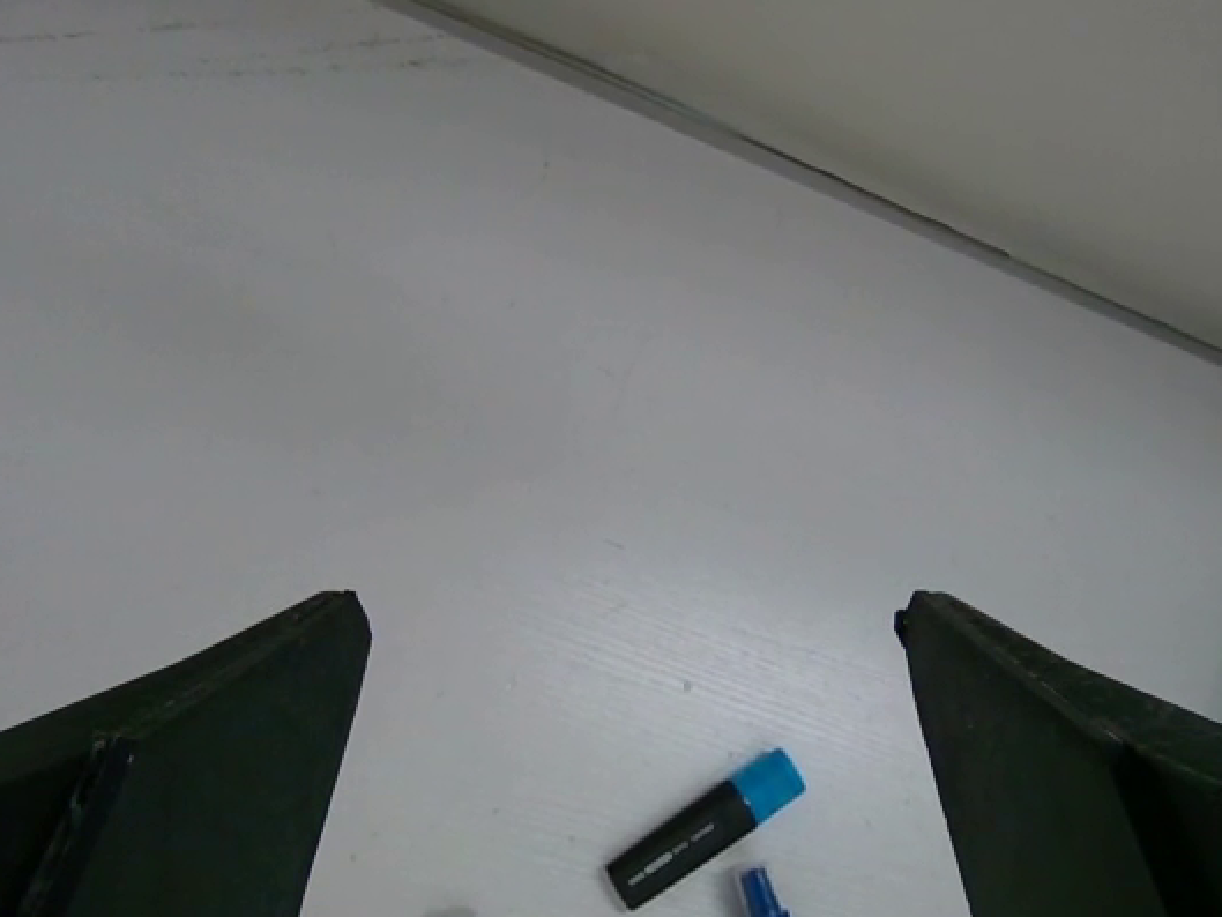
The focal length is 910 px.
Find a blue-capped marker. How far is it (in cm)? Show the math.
Position in the image: (738, 804)
Edges: (617, 889), (793, 767)
Size in the image = sqrt((793 - 617)^2 + (889 - 767)^2) = 214 px
Real size ≈ 10.3 cm
Depth = focal length * real size / size in the image = 910 * 10.3 / 214 = 43.8 cm
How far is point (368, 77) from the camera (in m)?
0.520
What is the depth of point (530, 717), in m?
0.438
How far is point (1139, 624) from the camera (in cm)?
55.4
